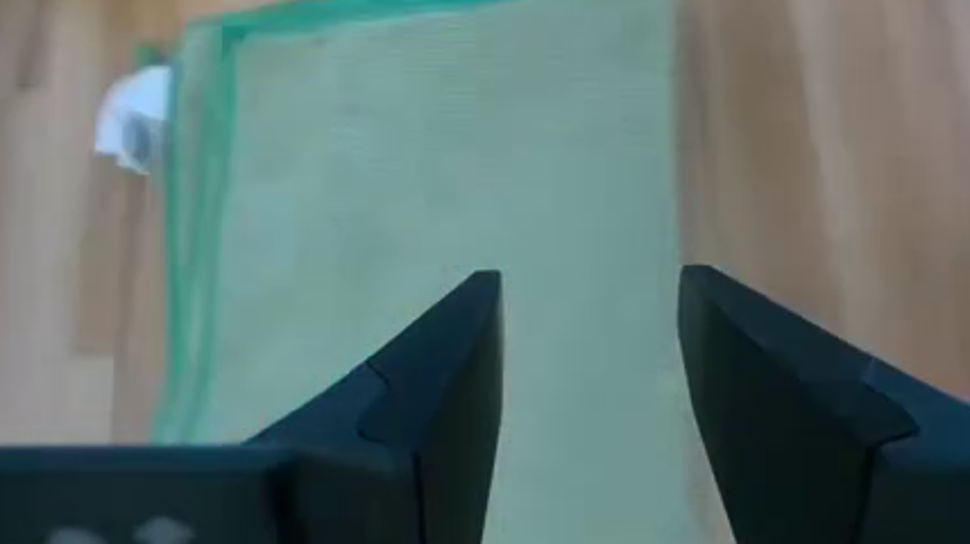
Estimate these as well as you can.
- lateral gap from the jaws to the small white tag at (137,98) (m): 0.167 left
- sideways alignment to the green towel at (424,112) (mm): 45 left
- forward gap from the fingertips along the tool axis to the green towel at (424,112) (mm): 161
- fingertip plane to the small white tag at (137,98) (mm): 193
